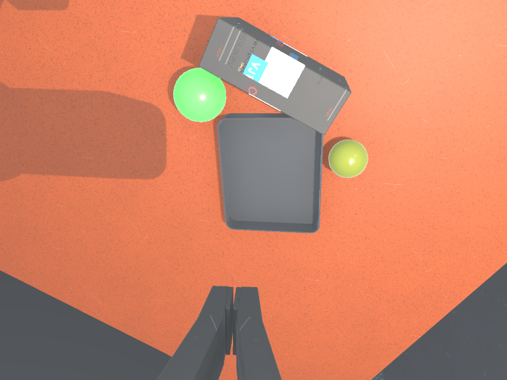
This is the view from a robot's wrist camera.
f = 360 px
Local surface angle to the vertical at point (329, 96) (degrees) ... 90
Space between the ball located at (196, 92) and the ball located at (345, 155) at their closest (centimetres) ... 12.8
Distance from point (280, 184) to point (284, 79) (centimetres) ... 16.5
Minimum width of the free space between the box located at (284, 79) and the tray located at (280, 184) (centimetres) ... 0.4
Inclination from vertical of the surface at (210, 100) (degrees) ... 51
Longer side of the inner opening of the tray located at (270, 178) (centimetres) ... 14.3
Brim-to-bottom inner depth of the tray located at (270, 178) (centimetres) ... 2.1
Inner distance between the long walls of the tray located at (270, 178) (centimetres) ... 11.6
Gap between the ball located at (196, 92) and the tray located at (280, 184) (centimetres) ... 0.7
